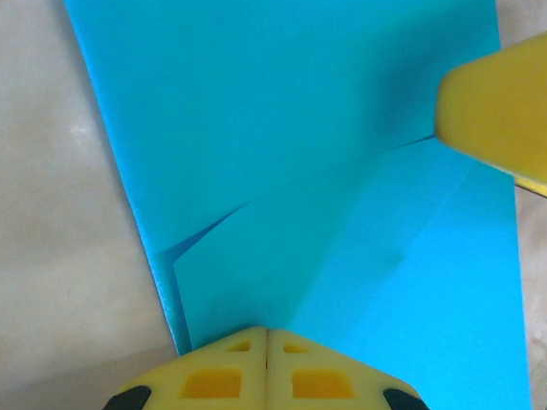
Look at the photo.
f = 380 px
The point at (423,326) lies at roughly 10.8 centimetres from the camera.
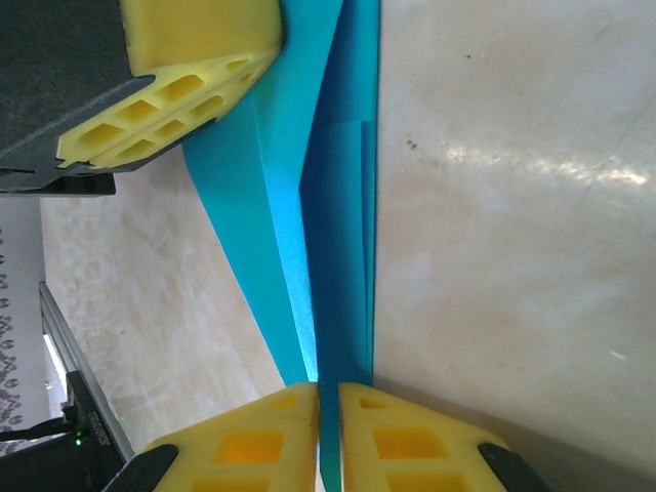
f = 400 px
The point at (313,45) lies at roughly 9.3 centimetres from the camera.
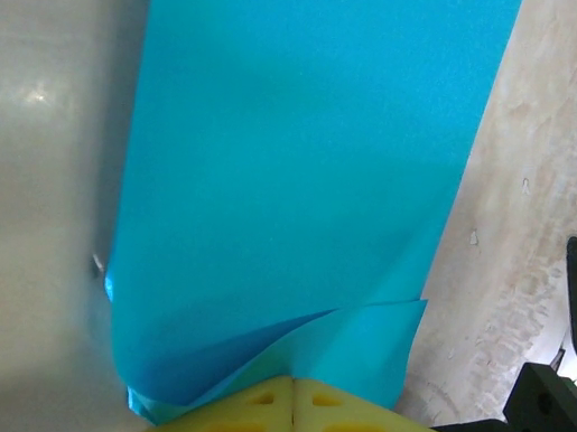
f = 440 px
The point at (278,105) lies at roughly 6.6 centimetres from the camera.
